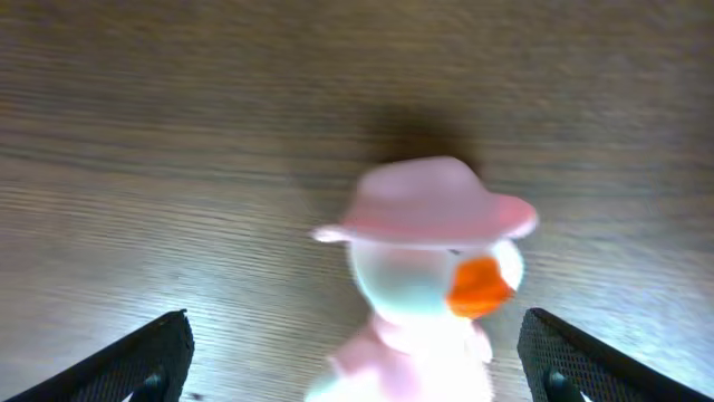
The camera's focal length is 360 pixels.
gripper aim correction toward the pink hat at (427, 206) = Right: 2.1 centimetres, up: 2.4 centimetres.
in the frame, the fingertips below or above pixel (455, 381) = Above.
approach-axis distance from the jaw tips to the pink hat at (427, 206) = 2.5 centimetres.
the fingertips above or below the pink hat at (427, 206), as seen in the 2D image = Below.
